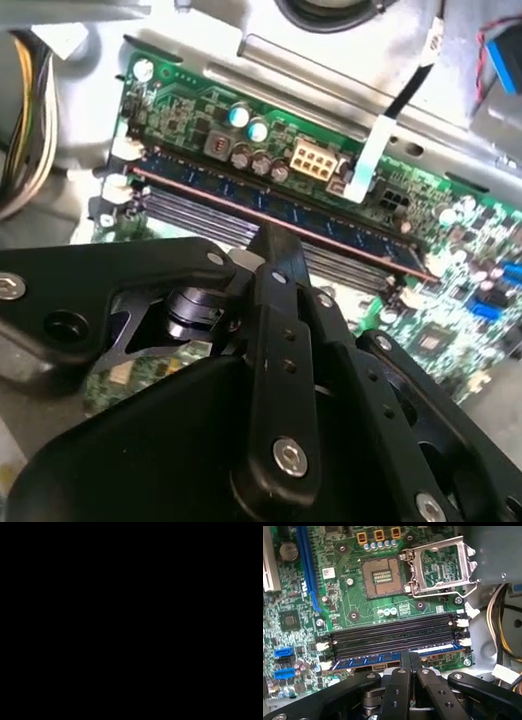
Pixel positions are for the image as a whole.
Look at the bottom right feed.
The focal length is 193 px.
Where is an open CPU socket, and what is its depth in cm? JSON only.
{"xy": [381, 577], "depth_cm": 21.3}
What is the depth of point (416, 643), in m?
0.21
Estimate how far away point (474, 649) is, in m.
0.23
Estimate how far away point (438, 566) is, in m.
0.21
